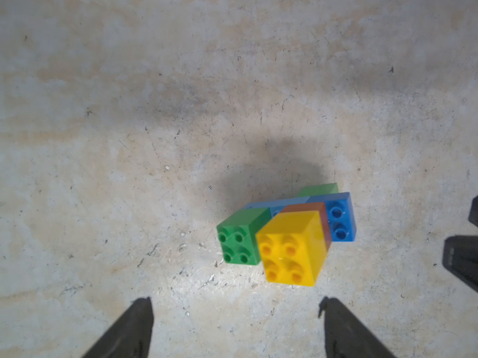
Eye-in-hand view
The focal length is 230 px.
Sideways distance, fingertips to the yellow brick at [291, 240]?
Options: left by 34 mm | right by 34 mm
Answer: right by 34 mm
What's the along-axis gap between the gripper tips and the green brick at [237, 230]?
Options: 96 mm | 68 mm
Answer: 68 mm
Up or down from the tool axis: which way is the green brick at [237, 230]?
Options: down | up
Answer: down
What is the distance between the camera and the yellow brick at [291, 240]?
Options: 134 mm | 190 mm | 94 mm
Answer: 134 mm
